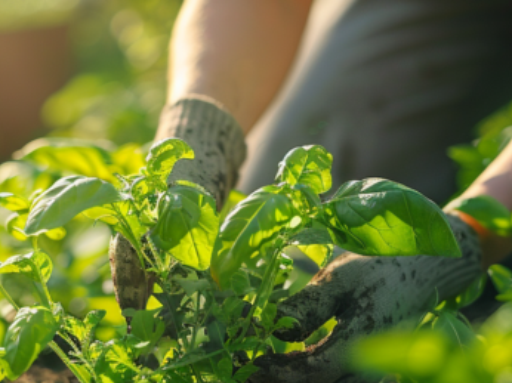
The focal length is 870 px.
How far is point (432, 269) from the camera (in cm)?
73.1
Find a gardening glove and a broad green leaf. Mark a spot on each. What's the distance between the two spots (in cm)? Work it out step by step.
Gardening glove: at (357, 318), depth ≈ 66.4 cm
Broad green leaf: at (388, 221), depth ≈ 56.9 cm
Offset across the image ≈ 7.5 cm
Depth offset = 66.4 - 56.9 = 9.5 cm
Total distance = √(offset across the image² + depth offset²) = √(7.5² + 9.5²) = 12.1 cm
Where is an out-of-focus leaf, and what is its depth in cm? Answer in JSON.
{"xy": [68, 201], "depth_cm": 54.7}
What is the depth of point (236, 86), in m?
0.910
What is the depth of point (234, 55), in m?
0.918
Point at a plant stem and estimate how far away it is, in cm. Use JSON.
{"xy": [83, 382], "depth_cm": 63.6}
